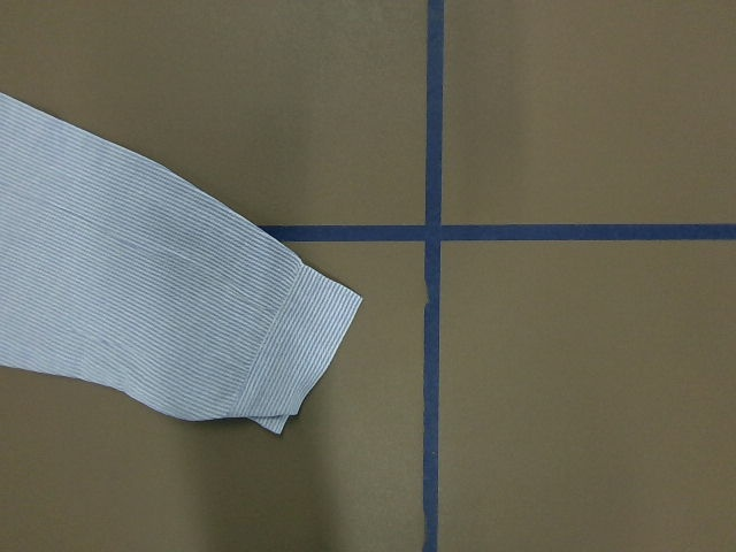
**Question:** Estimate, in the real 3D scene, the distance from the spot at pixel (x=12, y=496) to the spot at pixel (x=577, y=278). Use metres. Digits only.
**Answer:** 0.395

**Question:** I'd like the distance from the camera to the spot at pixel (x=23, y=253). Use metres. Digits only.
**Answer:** 0.333

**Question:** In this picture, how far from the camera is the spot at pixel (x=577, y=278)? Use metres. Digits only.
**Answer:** 0.336

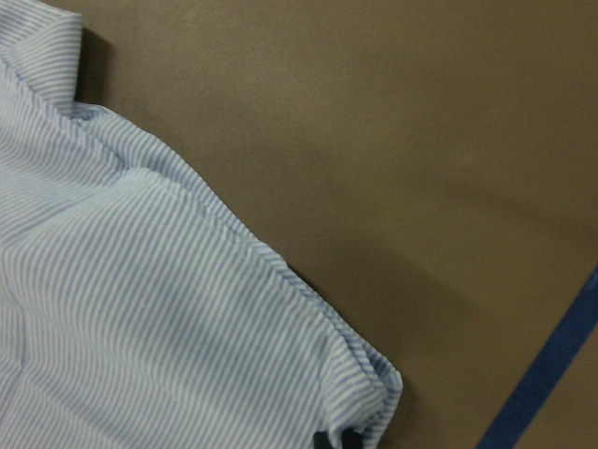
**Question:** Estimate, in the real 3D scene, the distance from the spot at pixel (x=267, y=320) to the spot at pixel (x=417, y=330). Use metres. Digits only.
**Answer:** 0.056

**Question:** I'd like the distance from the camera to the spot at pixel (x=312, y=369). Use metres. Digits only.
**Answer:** 0.161

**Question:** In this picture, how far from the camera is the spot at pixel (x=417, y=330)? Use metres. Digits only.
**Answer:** 0.160

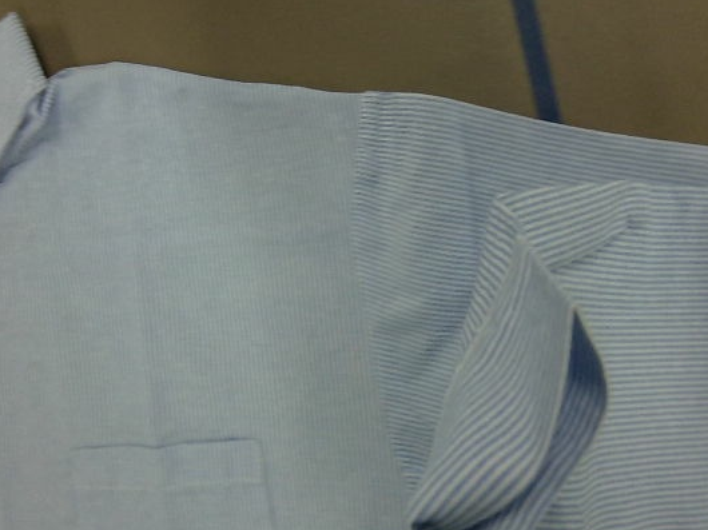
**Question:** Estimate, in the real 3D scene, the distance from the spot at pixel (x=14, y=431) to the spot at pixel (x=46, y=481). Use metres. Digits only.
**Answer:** 0.034

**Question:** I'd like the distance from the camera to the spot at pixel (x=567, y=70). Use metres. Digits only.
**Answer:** 0.278

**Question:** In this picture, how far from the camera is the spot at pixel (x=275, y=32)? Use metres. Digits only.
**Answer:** 0.310

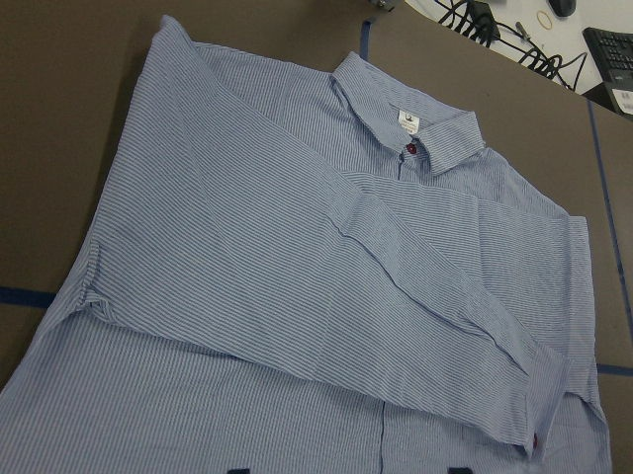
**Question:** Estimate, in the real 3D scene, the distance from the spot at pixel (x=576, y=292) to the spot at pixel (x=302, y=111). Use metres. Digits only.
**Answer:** 0.368

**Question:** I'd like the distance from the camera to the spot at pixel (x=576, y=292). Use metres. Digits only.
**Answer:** 0.520

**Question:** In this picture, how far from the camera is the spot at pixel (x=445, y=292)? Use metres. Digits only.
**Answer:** 0.435

